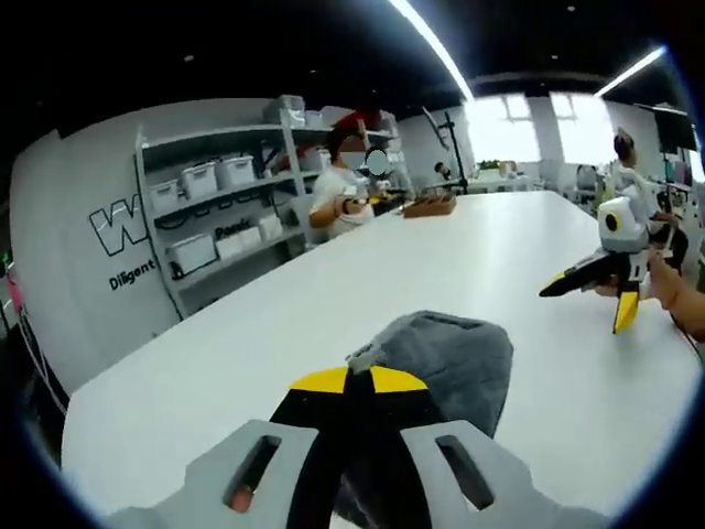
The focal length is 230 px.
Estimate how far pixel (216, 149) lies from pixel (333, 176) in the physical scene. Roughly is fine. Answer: Around 1.6 m.
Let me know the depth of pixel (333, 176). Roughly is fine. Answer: Around 1.4 m.
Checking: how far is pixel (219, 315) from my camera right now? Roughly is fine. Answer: Around 0.6 m.
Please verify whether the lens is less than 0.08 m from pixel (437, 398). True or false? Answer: False.
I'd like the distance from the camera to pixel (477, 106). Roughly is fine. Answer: Around 4.0 m.
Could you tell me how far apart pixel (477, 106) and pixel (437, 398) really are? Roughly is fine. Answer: Around 6.1 m.
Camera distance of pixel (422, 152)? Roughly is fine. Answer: Around 5.0 m.
